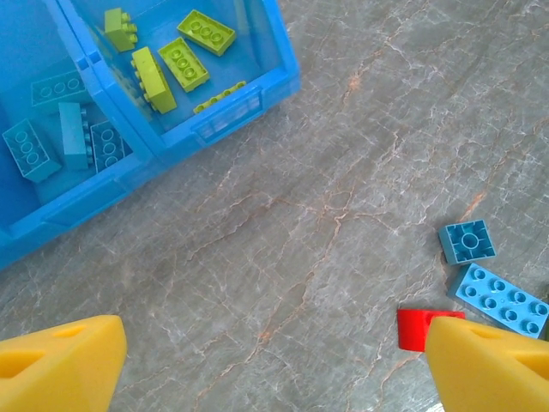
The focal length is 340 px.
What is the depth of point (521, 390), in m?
0.060
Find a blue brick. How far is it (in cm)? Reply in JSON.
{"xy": [31, 150], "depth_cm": 34.9}
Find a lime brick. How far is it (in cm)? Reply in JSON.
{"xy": [184, 63], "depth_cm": 37.8}
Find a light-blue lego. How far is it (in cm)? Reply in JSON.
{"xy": [515, 309], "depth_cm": 26.2}
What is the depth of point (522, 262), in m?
0.289
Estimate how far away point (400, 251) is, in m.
0.303
